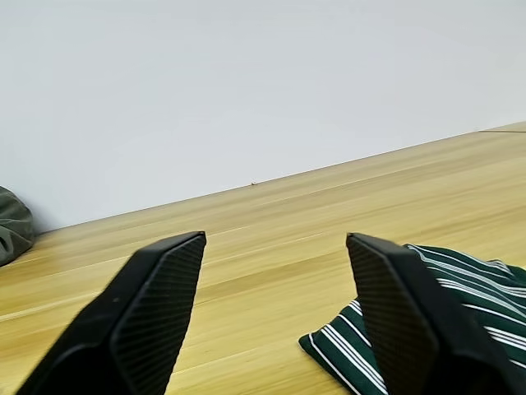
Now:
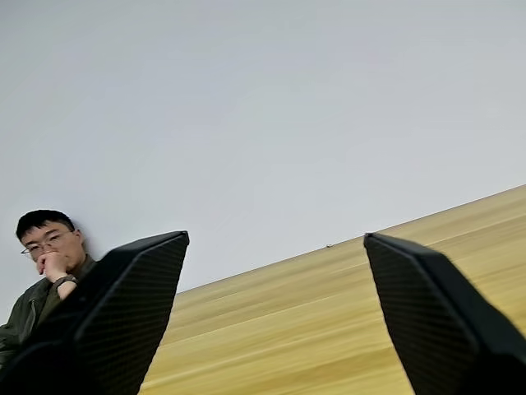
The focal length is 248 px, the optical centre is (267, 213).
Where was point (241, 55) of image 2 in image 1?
out of view
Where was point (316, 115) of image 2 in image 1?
[262, 33]
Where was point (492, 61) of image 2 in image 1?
[438, 13]
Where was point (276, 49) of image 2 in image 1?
out of view
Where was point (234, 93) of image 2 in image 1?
out of view
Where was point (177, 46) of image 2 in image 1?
out of view
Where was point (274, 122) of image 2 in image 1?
[213, 30]
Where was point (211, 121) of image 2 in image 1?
[134, 13]
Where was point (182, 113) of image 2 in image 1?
out of view
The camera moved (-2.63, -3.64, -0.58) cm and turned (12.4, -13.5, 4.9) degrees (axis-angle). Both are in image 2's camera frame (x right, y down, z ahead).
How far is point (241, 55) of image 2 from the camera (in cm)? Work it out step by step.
Same point in image 1: out of view, so can't triangulate
Depth by eye ≈ 70.9 cm
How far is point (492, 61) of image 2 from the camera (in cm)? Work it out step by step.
Same point in image 1: (438, 13)
Lens distortion: small
Corrected for the turn = (438, 13) rotated by (-12.4, 13.5, -4.9) degrees = (486, 46)
Shift in y = 46 − 61 = -15 px
Pixels from centre = 46 − 213 = -167 px
Depth = (focal length × move down − pixels from centre × move ahead) ÷ shift = (248 × (-3.64) − (-167) × (-0.58)) ÷ (-15) = (-902.72 − 96.86) ÷ (-15) = -999.58 ÷ (-15) = 66.6 cm
